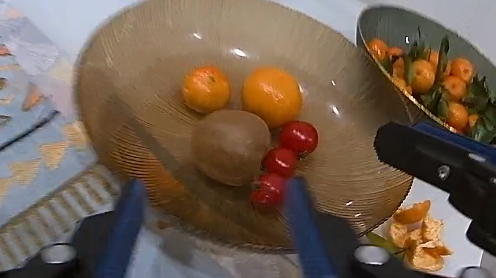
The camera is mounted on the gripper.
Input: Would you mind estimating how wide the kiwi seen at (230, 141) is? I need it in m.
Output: 0.054 meters
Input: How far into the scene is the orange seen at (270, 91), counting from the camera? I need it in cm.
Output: 30.9 centimeters
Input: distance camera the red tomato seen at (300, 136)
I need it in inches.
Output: 11.6 inches
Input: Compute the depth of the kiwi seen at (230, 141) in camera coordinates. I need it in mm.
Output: 261 millimeters
